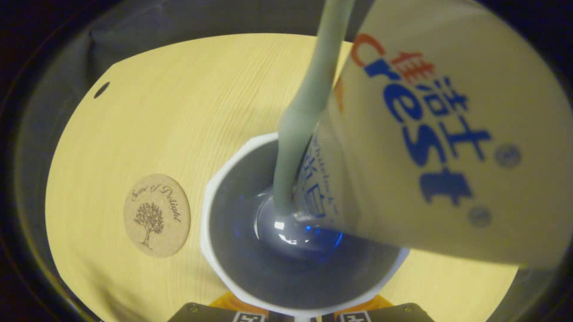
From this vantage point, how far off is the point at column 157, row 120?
19.1 cm.
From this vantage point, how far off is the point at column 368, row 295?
5.7 cm.
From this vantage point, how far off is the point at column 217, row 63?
22.7 cm.
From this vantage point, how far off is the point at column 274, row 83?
20.3 cm.
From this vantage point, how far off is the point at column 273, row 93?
19.7 cm.
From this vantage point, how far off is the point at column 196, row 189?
15.8 cm.
